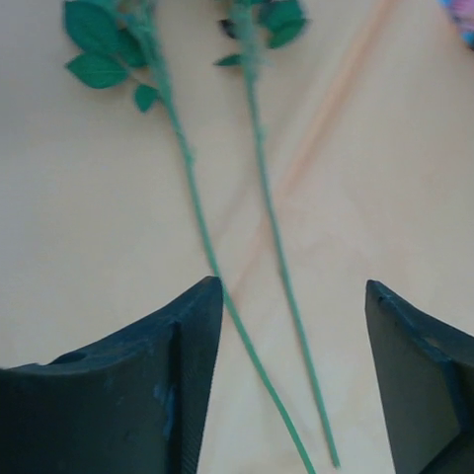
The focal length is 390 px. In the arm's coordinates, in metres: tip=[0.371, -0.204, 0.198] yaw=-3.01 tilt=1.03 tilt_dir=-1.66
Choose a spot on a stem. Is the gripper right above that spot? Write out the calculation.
Stem: pixel (246, 25)
Going straight down, the gripper lands at: (218, 284)
Gap right in the picture ≈ 0.018 m
Gap up in the picture ≈ 0.232 m
Picture right, in the arm's axes = (cos(yaw), sin(yaw)) = (cos(-3.01), sin(-3.01)) = (-0.991, -0.131)
Picture up, in the arm's axes = (-sin(yaw), cos(yaw)) = (0.131, -0.991)
Move = gap right * picture right + gap up * picture up = 0.018 * (-0.991, -0.131) + 0.232 * (0.131, -0.991) = (0.013, -0.232) m
New position = tip + move = (0.371, -0.204) + (0.013, -0.232) = (0.384, -0.436) m
Distance to move = sqrt(0.013^2 + (-0.232)^2) = 0.232 m
Lined up (within 0.02 m)? 0.232 >= 0.02, so no
